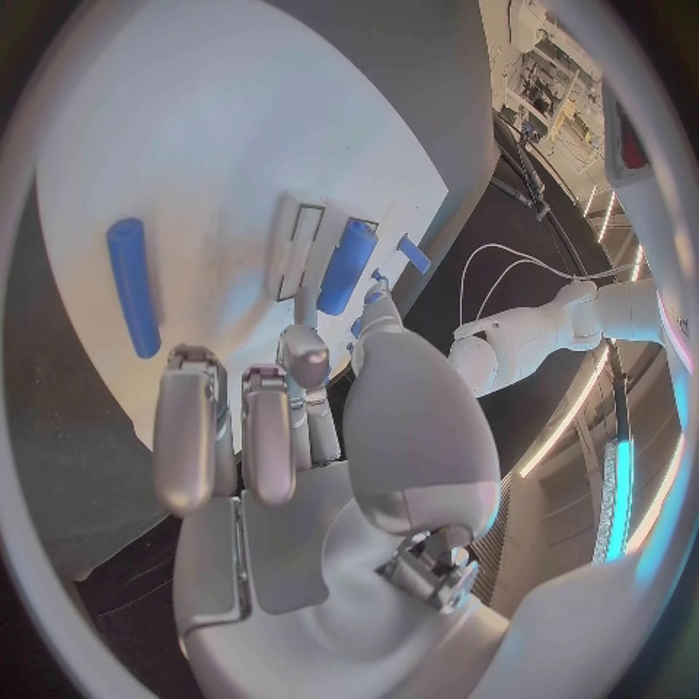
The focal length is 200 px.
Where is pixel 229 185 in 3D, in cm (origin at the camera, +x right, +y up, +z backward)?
(-4.9, 5.6, -6.5)

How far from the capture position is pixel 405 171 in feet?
0.474

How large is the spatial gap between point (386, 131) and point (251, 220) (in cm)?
10.4

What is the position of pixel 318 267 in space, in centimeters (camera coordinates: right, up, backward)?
(-1.7, 4.5, -13.0)

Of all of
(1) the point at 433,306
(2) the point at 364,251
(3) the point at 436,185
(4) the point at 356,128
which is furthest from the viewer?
(1) the point at 433,306

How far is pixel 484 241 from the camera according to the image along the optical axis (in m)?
0.529

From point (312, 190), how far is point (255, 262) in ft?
0.155

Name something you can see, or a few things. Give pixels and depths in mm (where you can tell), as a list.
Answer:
- loose blue peg (133, 284)
- blue cylinder (347, 265): 131 mm

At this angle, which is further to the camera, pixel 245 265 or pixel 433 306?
pixel 433 306

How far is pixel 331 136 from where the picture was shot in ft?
0.268

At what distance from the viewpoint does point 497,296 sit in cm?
53.4

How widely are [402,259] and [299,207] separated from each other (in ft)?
0.777

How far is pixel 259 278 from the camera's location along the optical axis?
11.3 cm

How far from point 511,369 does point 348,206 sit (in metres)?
0.342

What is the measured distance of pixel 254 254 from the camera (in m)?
0.099

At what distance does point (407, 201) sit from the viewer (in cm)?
18.0

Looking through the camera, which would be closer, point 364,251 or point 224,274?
point 224,274

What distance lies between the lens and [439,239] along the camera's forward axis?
391 mm
